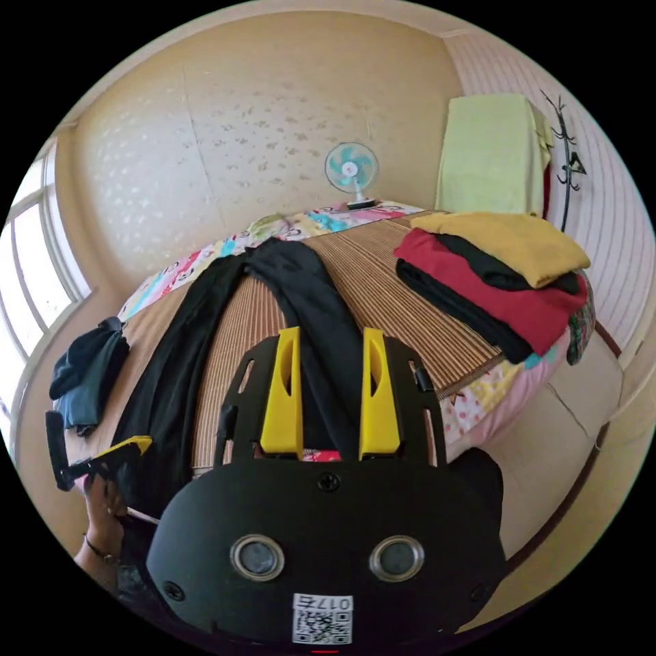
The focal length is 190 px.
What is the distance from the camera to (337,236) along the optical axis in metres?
0.739

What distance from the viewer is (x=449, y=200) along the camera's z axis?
1273 mm

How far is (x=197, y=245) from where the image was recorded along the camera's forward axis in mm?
1238

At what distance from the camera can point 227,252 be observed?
99.2 centimetres

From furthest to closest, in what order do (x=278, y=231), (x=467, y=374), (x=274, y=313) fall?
(x=278, y=231)
(x=274, y=313)
(x=467, y=374)

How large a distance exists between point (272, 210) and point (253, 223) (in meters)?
0.194

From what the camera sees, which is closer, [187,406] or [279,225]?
[187,406]

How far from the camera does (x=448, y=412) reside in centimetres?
19.8

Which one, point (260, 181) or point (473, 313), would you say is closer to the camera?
point (473, 313)

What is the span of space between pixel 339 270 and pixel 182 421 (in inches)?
19.46

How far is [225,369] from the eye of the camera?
0.320 metres

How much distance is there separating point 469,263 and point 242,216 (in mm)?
1525

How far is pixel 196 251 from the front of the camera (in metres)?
1.256

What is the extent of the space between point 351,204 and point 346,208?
45 millimetres

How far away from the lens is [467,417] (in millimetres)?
185

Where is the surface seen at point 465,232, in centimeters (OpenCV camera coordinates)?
(24.2, -18.0, 25.5)

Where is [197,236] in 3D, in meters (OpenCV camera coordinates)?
(-1.027, -0.784, 1.194)

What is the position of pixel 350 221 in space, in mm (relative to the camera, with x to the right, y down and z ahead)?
(124, -591, 888)

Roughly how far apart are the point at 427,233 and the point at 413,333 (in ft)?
0.741

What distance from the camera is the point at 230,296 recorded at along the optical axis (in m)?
0.538

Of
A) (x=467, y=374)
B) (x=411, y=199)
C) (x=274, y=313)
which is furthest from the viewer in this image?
(x=411, y=199)

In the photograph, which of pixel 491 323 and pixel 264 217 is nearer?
pixel 491 323

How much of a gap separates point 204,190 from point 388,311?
5.219 feet
